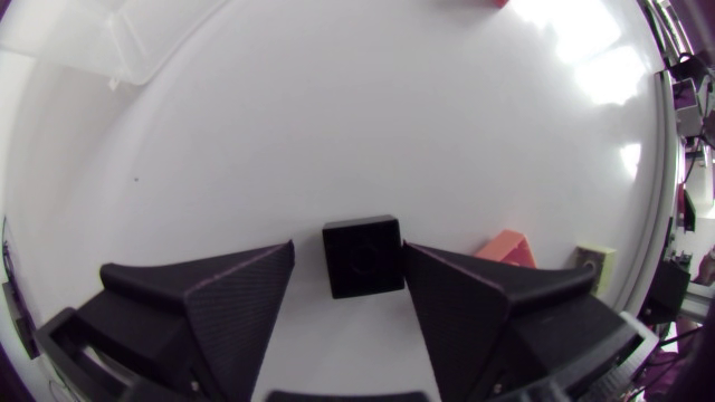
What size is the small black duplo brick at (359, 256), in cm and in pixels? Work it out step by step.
Actual size ≈ 3.2 cm
Edge pixels: (327, 261), (402, 251)
Size in pixels = √((402 − 327)² + (261 − 251)²) = 76 px
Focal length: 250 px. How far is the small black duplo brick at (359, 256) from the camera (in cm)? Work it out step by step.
Depth = focal length × actual size ÷ size in pixels = 250 × 3.2 ÷ 76 = 10.5 cm
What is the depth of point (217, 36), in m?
0.124
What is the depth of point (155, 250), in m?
0.122
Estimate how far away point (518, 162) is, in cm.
12.5
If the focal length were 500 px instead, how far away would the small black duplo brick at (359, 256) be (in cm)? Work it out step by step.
Depth = focal length × actual size ÷ size in pixels = 500 × 3.2 ÷ 76 = 21.1 cm
